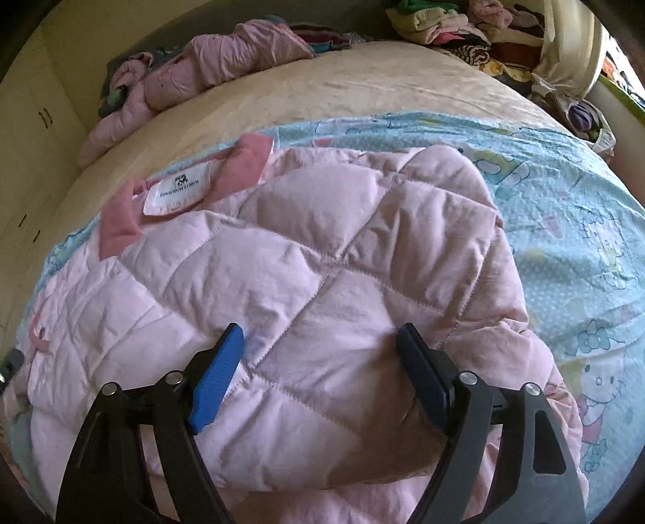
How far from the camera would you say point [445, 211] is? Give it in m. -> Approx. 0.123 metres.
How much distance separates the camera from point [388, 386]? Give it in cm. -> Approx. 9.0 centimetres.
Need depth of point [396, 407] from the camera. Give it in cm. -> Approx. 8.5 centimetres.
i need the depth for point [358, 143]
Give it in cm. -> Approx. 27.4 centimetres.
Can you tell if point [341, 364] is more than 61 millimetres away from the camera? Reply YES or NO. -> YES.
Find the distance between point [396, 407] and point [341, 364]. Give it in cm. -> Approx. 3.0 centimetres.
